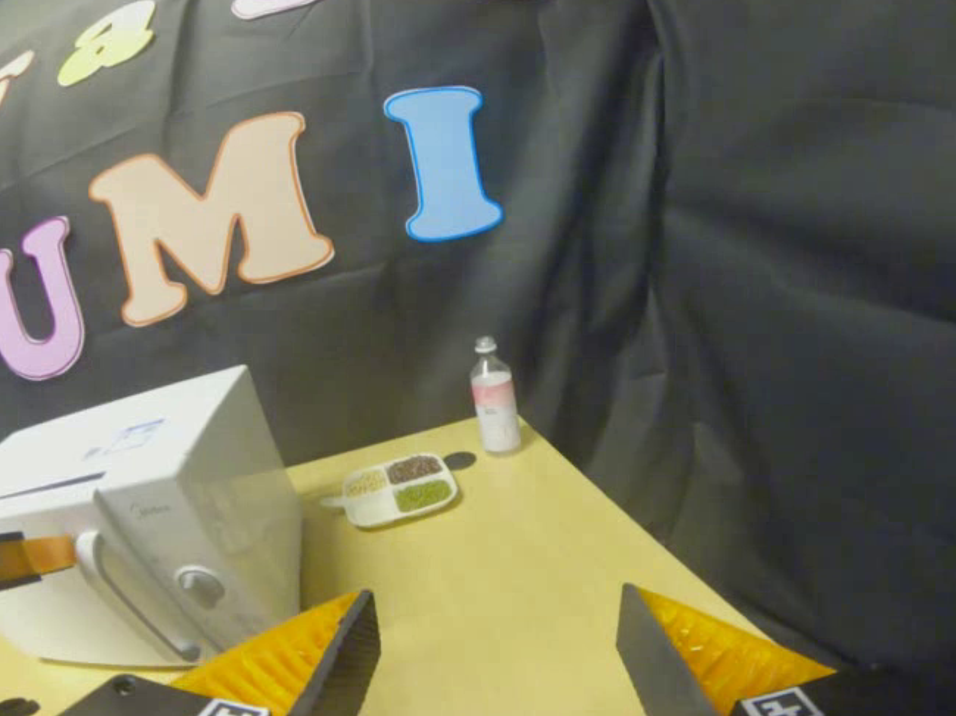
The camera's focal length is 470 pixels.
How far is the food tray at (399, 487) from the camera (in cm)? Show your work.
Physical size ≈ 17.3 cm
Opposite edges: (339, 507), (453, 475)
Size in pixels = √((453 − 339)² + (507 − 475)²) = 118 px
Depth = focal length × physical size ÷ size in pixels = 470 × 17.3 ÷ 118 = 68.9 cm
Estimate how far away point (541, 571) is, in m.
0.472
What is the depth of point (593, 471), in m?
0.984
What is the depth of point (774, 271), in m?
0.608
